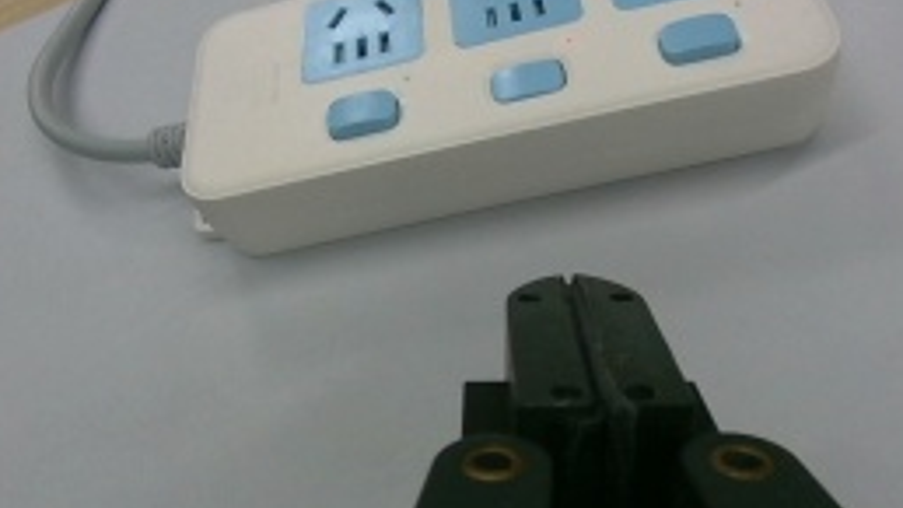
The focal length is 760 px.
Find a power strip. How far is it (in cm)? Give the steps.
Position in the image: (607, 50)
Opposite edges: (192, 140), (825, 4)
Apparent size = sqrt((825 - 192)^2 + (140 - 4)^2) = 647 px
Real size: about 16.3 cm
Distance = focal length * real size / apparent size = 760 * 16.3 / 647 = 19.1 cm
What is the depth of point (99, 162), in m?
0.246
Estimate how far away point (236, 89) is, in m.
0.206
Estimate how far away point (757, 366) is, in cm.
17.1
